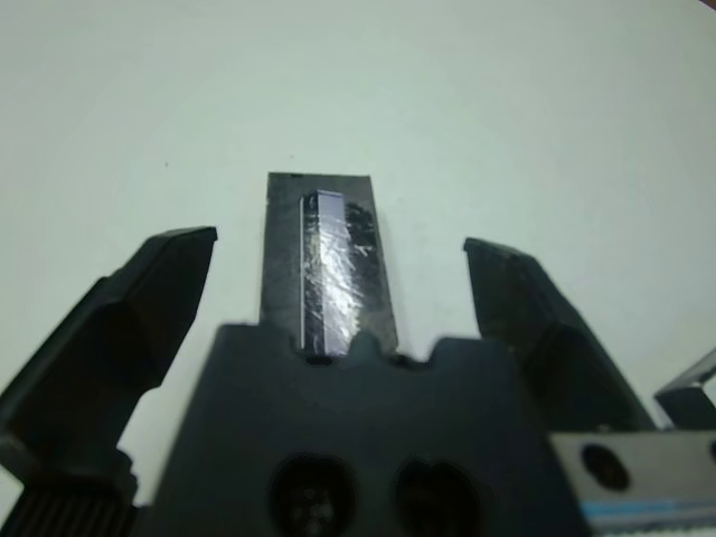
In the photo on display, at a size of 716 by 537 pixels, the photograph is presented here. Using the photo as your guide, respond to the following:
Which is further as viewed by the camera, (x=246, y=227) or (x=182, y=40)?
(x=182, y=40)

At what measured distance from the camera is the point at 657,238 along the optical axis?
226mm

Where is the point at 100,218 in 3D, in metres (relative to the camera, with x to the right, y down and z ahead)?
(-0.138, -0.030, 0.187)

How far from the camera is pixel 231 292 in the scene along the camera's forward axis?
17.1 cm

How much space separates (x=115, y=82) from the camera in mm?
259

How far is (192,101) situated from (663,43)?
2.150 feet

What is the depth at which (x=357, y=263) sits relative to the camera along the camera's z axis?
0.474ft

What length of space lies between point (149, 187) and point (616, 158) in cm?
35.9

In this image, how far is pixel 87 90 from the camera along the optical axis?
0.251 m

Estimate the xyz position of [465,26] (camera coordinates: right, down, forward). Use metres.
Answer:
(0.147, -0.290, 0.388)

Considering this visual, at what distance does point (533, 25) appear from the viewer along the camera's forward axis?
16.32 inches

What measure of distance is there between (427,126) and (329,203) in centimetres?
15.4

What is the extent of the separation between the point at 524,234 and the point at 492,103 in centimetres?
15.5

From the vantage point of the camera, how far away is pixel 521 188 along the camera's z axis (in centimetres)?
23.8

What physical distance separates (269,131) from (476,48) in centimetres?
26.9

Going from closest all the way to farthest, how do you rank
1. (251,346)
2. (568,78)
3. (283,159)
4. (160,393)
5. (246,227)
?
1. (251,346)
2. (160,393)
3. (246,227)
4. (283,159)
5. (568,78)

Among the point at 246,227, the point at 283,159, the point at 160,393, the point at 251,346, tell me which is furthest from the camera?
the point at 283,159

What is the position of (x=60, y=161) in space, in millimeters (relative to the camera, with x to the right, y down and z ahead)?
(-180, -70, 208)

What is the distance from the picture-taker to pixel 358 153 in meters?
0.241

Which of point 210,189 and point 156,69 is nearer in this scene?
point 210,189

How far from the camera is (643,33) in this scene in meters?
0.465

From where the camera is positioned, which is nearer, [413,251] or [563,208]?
[413,251]

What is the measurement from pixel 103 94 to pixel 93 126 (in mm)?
41
